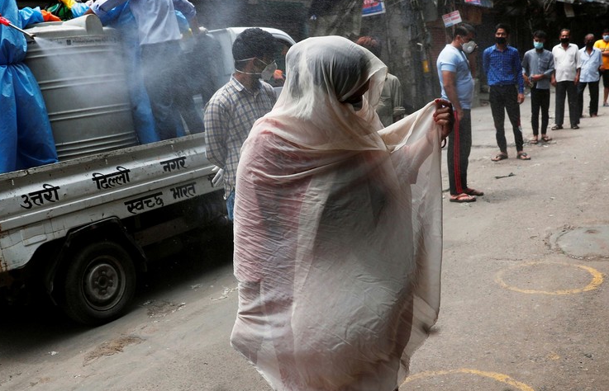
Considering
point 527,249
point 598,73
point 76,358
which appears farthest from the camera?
point 598,73

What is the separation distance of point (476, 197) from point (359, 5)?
978 centimetres

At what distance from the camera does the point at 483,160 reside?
10.1m

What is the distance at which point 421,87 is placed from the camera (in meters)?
18.6

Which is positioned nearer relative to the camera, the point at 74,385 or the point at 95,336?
the point at 74,385

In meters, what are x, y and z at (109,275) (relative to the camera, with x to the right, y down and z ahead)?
(-1.42, 0.58, 5.05)

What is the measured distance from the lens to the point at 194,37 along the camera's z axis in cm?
607

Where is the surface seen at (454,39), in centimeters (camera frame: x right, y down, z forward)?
(160, -167, 747)

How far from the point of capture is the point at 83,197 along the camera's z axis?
477 cm

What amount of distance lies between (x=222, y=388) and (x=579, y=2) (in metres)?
31.3

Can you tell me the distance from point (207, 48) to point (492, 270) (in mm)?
3167

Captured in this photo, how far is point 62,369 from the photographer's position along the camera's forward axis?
13.7ft

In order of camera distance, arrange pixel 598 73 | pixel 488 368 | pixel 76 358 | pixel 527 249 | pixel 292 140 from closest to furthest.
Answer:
pixel 292 140 < pixel 488 368 < pixel 76 358 < pixel 527 249 < pixel 598 73

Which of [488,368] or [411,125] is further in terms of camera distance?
[488,368]

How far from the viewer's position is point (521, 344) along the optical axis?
3.76 m

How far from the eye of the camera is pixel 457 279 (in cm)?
500

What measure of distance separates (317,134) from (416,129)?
53cm

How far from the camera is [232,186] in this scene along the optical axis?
14.6 feet

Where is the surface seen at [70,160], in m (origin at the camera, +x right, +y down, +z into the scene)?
(-1.66, -0.25, 4.88)

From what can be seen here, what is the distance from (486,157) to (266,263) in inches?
340

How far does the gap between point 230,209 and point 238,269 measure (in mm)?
2223

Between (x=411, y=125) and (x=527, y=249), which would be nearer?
(x=411, y=125)

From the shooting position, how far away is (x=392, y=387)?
89.7 inches
